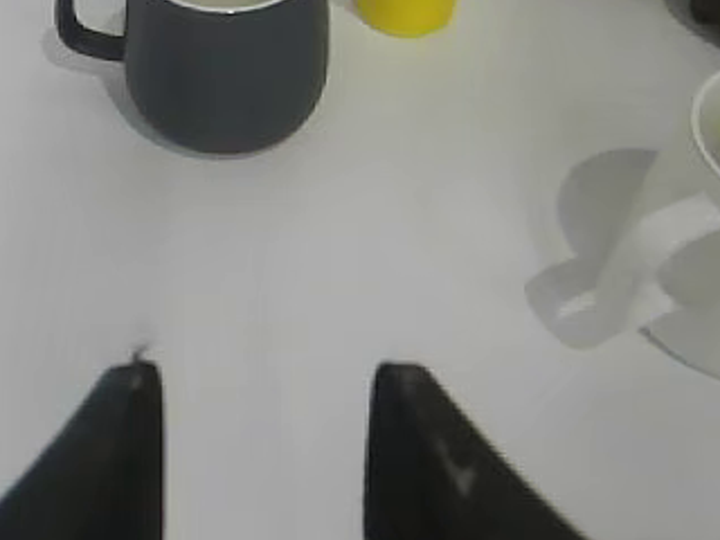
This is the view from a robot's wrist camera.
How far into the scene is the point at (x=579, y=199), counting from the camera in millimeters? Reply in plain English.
Depth: 483 millimeters.
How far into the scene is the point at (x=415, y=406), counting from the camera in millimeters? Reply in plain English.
Depth: 108 millimeters.
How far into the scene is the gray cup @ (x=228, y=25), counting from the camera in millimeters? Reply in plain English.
Depth: 413 millimeters.
